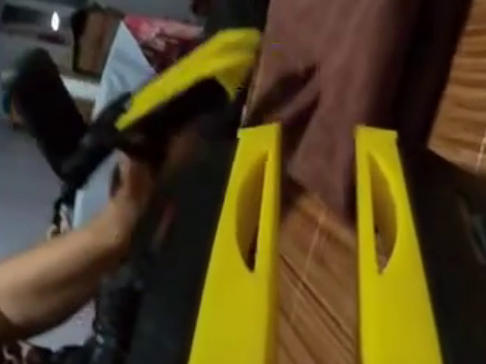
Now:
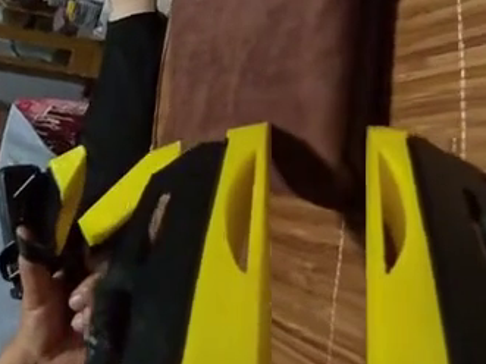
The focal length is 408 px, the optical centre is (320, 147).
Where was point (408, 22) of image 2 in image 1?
[454, 111]
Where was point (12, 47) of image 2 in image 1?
out of view
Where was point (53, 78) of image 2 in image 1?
out of view
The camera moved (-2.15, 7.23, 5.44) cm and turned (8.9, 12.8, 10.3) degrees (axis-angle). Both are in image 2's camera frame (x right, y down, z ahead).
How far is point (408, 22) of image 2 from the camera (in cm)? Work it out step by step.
Same point in image 1: (454, 111)
Lens distortion: small
Without the rotation = (454, 111) rotated by (-8.9, -12.8, -10.3) degrees = (356, 160)
Disparity in y = 160 - 22 = 138 px
Pixels from centre = 160 - 147 = 13 px
Depth = (focal length * move down - pixels from centre * move ahead) / disparity = (408 * 7.23 - 13 * 5.44) / 138 = (2949.84 - 70.72) / 138 = 2879.12 / 138 = 20.9 cm
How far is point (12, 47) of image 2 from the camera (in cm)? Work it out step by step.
Same point in image 1: out of view, so can't triangulate
Depth ~ 418.0 cm
